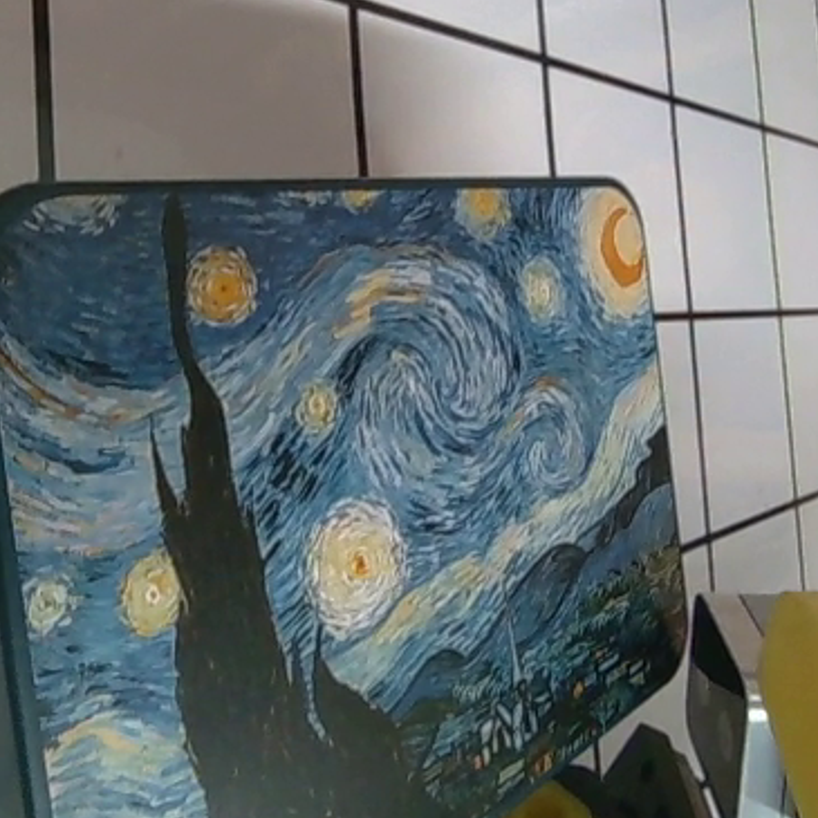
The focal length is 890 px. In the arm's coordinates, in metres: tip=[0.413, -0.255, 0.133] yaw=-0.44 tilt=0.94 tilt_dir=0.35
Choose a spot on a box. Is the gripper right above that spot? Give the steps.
Box: pixel (312, 442)
Spot straight below the gripper: (137, 585)
Gap right in the picture: about 0.031 m
Gap up in the picture: about 0.020 m
Picture right, in the arm's axes = (cos(yaw), sin(yaw)) = (cos(-0.44), sin(-0.44)) = (0.905, -0.426)
Picture up, in the arm's axes = (-sin(yaw), cos(yaw)) = (0.426, 0.905)
Move = gap right * picture right + gap up * picture up = 0.031 * (0.905, -0.426) + 0.020 * (0.426, 0.905) = (0.037, 0.005) m
Target = tip + move = (0.413, -0.255) + (0.037, 0.005) = (0.450, -0.250) m
Length of the move = sqrt(0.037^2 + 0.005^2) = 0.037 m
Lined up (within 0.02 m)? 0.037 >= 0.02, so no
